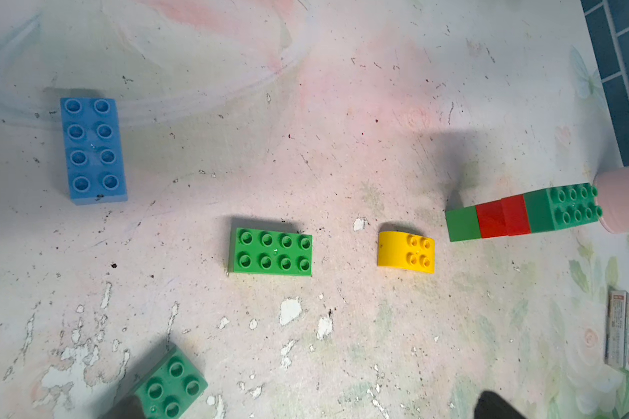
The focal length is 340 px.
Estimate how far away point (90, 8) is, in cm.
25.0
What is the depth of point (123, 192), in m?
0.222
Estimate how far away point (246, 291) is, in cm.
26.6
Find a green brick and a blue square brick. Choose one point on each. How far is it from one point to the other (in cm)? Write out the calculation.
Green brick: at (278, 254), depth: about 26.0 cm
Blue square brick: at (91, 122), depth: about 22.2 cm
Gap across the image: about 14.7 cm
Depth gap = 26.0 - 22.2 = 3.8 cm
Distance = sqrt(gap across the image^2 + depth gap^2) = sqrt(14.7^2 + 3.8^2) = 15.2 cm
